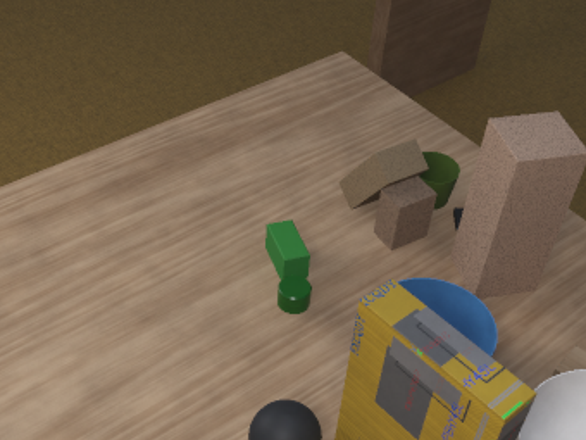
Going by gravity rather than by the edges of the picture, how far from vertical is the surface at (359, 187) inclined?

0 degrees

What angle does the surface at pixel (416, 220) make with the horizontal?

90 degrees

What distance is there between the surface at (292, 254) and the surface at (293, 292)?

4.6 cm

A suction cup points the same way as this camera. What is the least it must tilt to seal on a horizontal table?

48 degrees

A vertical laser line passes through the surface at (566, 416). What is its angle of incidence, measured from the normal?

59 degrees

